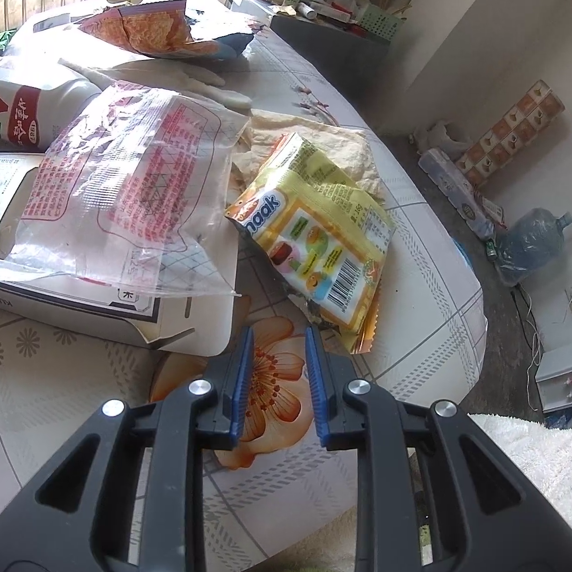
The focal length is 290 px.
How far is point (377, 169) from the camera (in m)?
0.23
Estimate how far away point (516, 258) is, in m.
1.02
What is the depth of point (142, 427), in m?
0.06
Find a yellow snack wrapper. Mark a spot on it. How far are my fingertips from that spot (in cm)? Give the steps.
Where the fingertips would meet: at (280, 339), depth ≈ 13.1 cm
Yellow snack wrapper: at (324, 234), depth ≈ 14.3 cm
Forward = object depth - fingertip depth = 14.3 - 13.1 = 1.2 cm
Right of the fingertips ≈ 2.2 cm
Down from the fingertips ≈ -5.0 cm
Distance = √(forward² + right² + down²) = √(1.2² + 2.2² + (-5.0)²) = 5.6 cm
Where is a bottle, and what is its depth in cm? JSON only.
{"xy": [525, 256], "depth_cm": 97.7}
